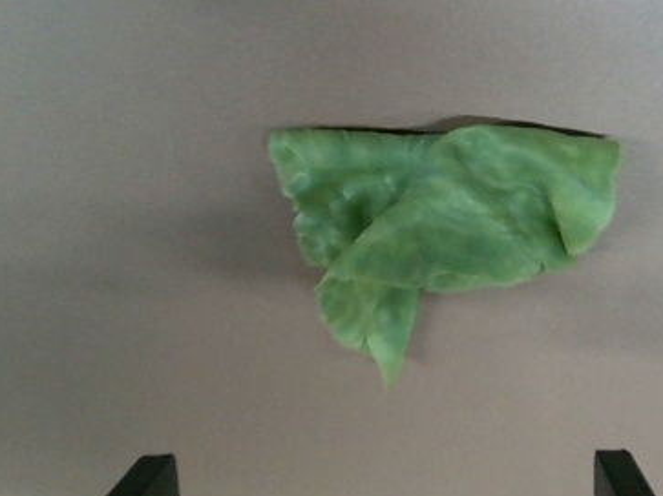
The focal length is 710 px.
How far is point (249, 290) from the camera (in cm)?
25.4
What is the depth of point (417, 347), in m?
0.258
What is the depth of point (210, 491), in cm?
29.2
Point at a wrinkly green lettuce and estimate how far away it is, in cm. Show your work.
Position in the image: (473, 206)
Endpoints: (304, 256), (585, 251)
Apparent size = sqrt((585 - 304)^2 + (256 - 251)^2) = 281 px
True size: about 9.3 cm
Depth = focal length * true size / apparent size = 710 * 9.3 / 281 = 23.5 cm
